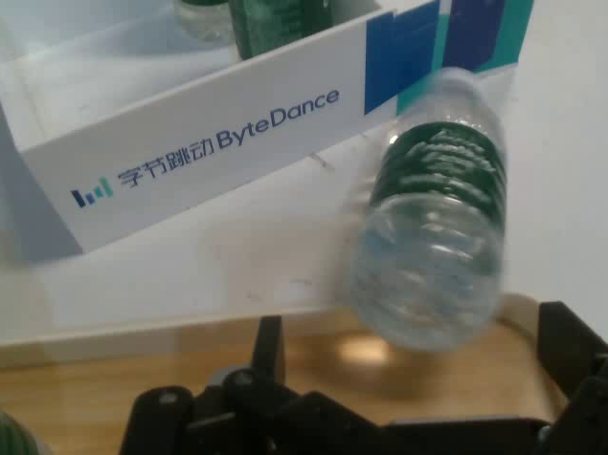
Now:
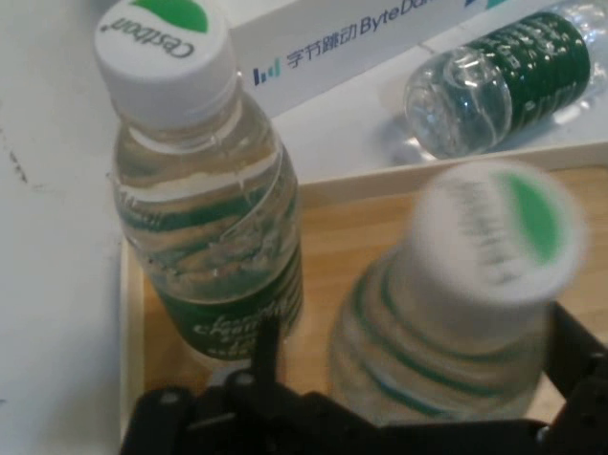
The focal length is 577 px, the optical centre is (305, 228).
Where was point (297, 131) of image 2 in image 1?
[142, 256]
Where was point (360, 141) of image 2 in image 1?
[212, 272]
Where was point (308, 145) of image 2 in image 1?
[150, 274]
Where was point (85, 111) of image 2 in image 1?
out of view
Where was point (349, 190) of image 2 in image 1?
[175, 338]
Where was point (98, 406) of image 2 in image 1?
out of view
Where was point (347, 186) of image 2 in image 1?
[170, 333]
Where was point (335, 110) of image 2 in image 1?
[193, 231]
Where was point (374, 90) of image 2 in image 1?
[245, 209]
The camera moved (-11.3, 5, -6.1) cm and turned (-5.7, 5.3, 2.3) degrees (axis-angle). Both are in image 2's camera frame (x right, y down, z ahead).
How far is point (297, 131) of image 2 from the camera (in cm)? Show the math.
In image 1: (142, 256)
Lens distortion: small
Corrected for the turn = (142, 256) rotated by (5.7, -5.3, -2.3) degrees = (83, 206)
Disparity in x = 83 − 297 = -214 px
Pixels from centre = 83 − 305 = -222 px
Depth = (focal length × move right − pixels from centre × move ahead) / disparity = (577 × (-11.3) − (-222) × (-6.1)) / (-214) = (-6520.1 − 1354.2) / (-214) = -7874.3 / (-214) = 36.8 cm
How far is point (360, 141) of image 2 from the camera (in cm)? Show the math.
In image 1: (212, 272)
Lens distortion: small
Corrected for the turn = (212, 272) rotated by (5.7, -5.3, -2.3) degrees = (157, 220)
Disparity in x = 157 − 360 = -203 px
Pixels from centre = 157 − 305 = -148 px
Depth = (focal length × move right − pixels from centre × move ahead) / disparity = (577 × (-11.3) − (-148) × (-6.1)) / (-203) = (-6520.1 − 902.8) / (-203) = -7422.9 / (-203) = 36.6 cm
